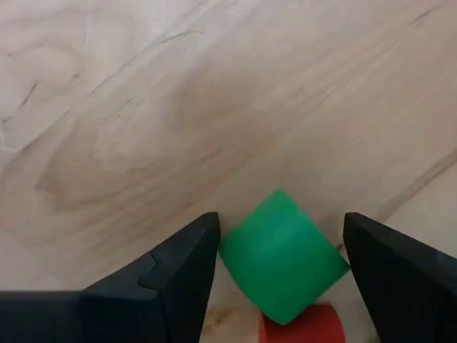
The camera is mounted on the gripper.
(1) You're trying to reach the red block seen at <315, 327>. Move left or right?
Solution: It's right for the red block seen at <315, 327>.
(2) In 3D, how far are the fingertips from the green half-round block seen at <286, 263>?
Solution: approx 16 mm
